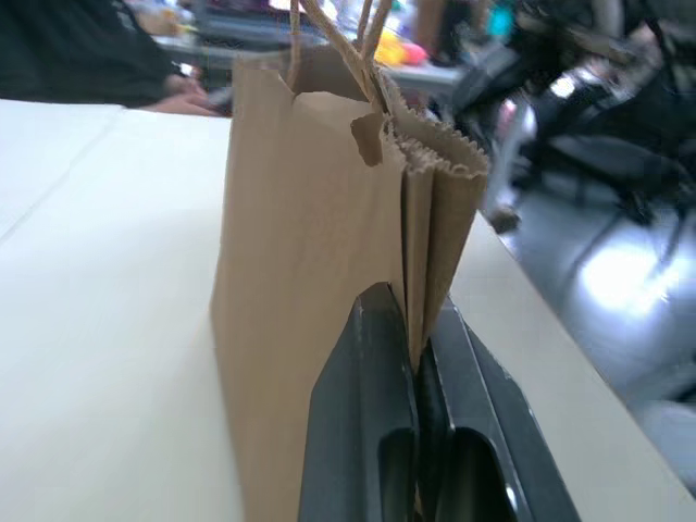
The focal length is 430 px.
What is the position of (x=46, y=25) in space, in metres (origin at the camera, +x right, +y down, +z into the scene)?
(-0.565, -0.447, 0.791)

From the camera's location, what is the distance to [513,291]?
33.1 cm

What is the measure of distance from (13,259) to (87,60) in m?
0.714

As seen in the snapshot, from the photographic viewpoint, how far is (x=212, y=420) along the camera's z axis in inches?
8.03

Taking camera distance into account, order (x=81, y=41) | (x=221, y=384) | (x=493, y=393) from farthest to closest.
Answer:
(x=81, y=41) → (x=221, y=384) → (x=493, y=393)

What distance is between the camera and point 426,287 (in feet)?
0.229

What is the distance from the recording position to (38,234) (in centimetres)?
30.9

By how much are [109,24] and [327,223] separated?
0.985 metres

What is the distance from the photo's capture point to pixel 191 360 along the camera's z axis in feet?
0.757

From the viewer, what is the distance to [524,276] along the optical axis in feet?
1.145

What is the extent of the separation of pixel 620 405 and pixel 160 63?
0.996 meters

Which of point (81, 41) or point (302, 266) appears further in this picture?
point (81, 41)

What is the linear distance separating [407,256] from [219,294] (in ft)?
0.601

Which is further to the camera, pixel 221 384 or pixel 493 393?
pixel 221 384

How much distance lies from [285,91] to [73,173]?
13.01 inches

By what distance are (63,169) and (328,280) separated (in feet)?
1.286

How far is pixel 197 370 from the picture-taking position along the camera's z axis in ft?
0.741

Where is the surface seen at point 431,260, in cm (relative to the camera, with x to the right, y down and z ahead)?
(1.3, 0.0, 6.9)

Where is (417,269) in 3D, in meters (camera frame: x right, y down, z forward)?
(0.011, 0.001, 0.069)

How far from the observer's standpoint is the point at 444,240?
2.65 inches

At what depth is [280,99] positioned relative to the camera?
15.3 centimetres

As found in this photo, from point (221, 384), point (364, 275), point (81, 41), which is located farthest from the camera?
point (81, 41)

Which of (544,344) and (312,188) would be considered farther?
(544,344)
